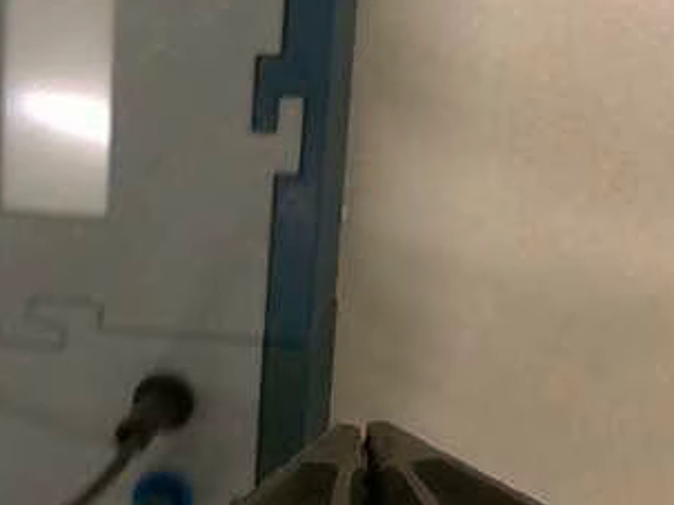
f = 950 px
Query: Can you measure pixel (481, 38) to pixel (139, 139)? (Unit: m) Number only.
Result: 0.118
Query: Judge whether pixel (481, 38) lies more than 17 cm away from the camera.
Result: yep
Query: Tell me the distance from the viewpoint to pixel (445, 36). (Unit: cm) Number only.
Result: 27.8
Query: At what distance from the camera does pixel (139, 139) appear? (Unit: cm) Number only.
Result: 20.3
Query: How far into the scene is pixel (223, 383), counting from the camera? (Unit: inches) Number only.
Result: 8.1
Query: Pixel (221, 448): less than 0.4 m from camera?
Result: yep
